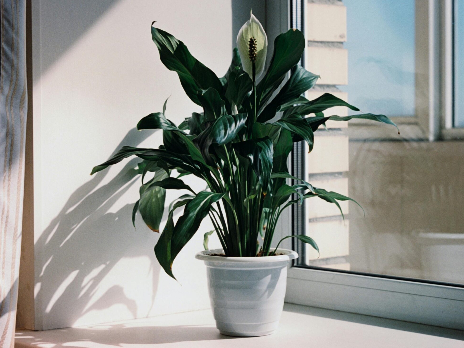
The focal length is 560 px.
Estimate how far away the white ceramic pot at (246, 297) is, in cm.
123.4
